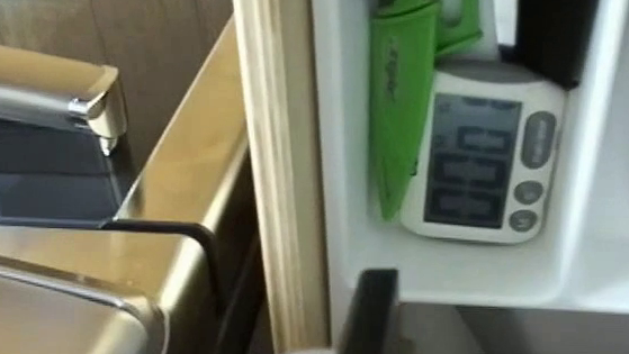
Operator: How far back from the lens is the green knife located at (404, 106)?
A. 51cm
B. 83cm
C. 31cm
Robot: C
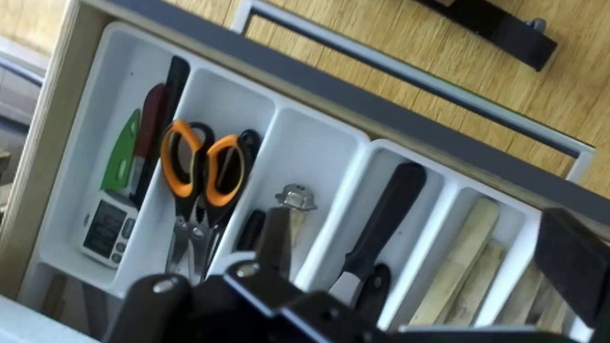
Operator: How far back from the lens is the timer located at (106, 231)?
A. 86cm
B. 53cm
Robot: B
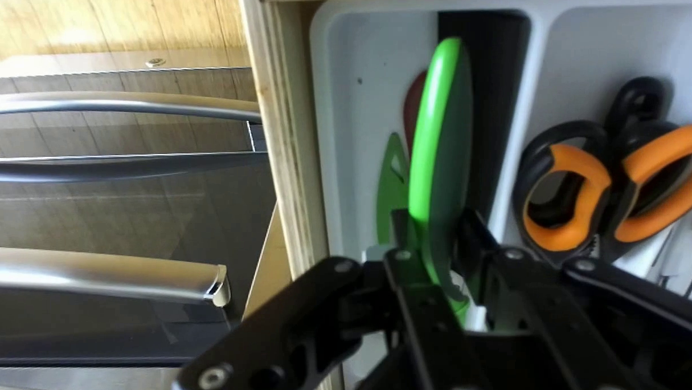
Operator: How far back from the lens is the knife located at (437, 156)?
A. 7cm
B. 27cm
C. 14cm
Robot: C
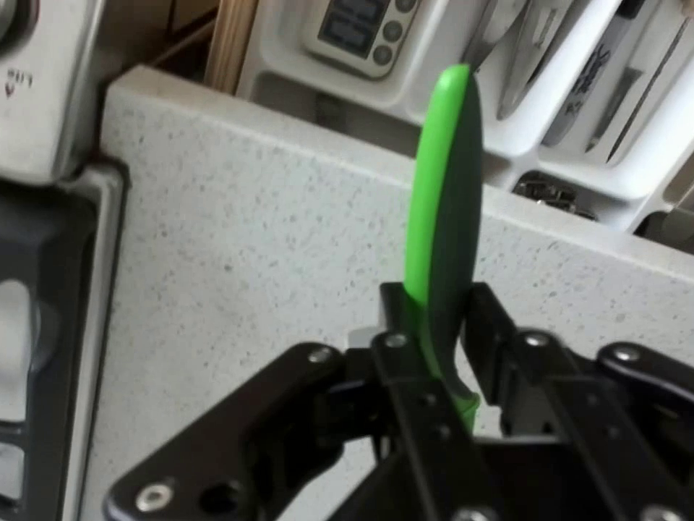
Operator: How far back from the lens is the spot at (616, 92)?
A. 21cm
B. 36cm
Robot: B
